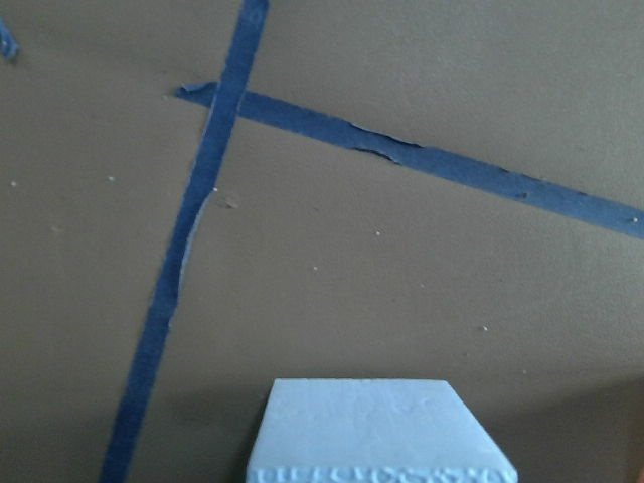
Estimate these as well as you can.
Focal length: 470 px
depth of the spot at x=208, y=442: 169mm
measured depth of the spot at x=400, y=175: 170mm
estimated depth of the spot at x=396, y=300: 170mm
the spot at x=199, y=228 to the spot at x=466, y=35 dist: 120mm
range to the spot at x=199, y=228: 169mm
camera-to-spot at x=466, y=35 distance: 170mm
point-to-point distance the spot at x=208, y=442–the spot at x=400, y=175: 120mm
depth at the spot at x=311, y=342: 169mm
